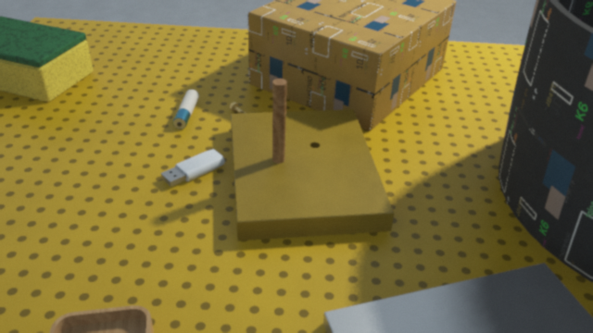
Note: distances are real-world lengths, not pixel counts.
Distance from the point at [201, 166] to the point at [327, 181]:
9 centimeters
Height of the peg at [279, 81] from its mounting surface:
6 centimeters
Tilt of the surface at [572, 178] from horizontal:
86°
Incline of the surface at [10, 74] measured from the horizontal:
90°
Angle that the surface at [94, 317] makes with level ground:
88°
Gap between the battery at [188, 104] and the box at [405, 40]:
5 centimeters
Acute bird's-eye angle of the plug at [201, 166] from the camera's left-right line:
41°
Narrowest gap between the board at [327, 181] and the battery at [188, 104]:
3 centimeters
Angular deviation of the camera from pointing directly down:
53°
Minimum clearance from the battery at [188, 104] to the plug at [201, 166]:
4 centimeters
